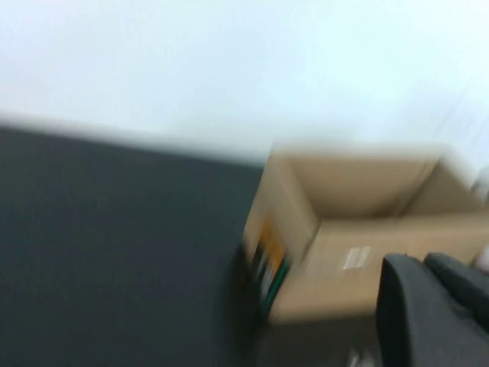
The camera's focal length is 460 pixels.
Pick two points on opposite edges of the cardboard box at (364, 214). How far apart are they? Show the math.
Physical size ≈ 16.2 cm
Edge pixels: (360, 151), (372, 313)
Size in the image = √((372 - 360)² + (313 - 151)²) = 162 px
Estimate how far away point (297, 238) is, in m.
0.379
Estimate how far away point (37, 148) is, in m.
0.553
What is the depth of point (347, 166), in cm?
47.2
